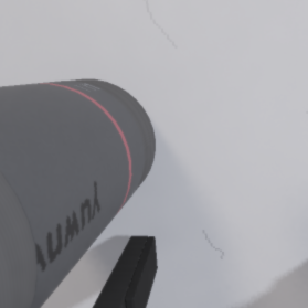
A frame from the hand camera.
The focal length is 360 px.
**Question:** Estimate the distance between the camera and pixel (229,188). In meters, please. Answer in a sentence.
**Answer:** I'd say 0.122 m.

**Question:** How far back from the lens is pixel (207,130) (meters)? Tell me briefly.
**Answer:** 0.119 m, roughly.

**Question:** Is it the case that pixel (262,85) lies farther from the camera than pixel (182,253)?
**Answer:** No.

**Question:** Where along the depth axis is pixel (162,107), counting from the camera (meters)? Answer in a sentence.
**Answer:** It's roughly 0.121 m from the lens.

